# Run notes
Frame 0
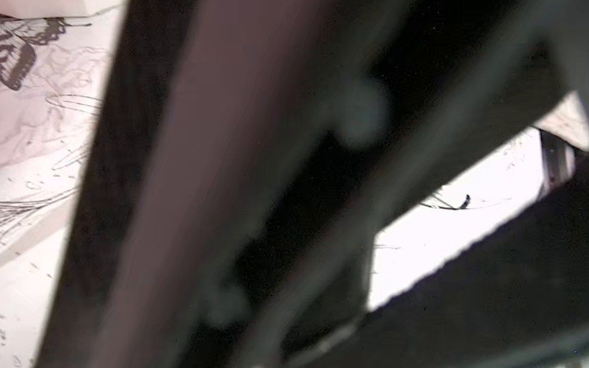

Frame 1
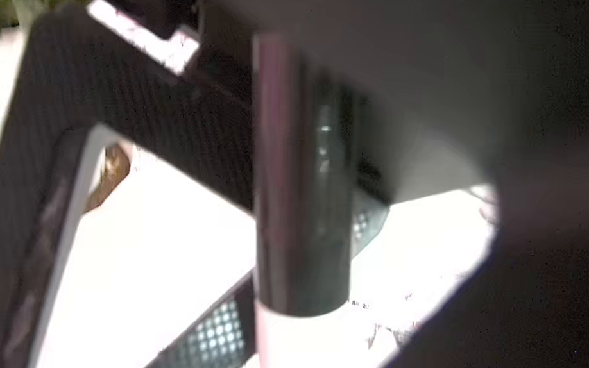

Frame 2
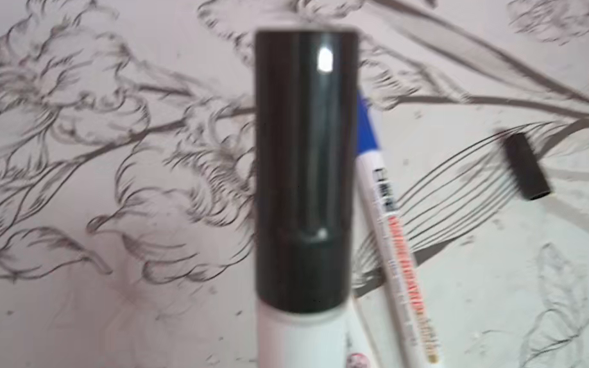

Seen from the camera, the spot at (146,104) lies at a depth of 19.6 centimetres.
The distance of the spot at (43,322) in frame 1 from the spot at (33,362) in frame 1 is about 0.5 centimetres.
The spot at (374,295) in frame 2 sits 19.2 centimetres from the camera.
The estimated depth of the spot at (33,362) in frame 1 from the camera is 6.3 centimetres.
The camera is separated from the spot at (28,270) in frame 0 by 19.5 centimetres.
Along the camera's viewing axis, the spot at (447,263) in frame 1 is 36.7 centimetres out.
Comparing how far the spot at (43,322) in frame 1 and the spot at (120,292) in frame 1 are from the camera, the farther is the spot at (120,292) in frame 1.
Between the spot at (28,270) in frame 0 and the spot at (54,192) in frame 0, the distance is 3.8 centimetres.
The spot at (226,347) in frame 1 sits 7.1 centimetres from the camera.
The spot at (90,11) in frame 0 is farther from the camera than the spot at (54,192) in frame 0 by 5.7 centimetres.
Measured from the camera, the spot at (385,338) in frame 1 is 30.6 centimetres away.
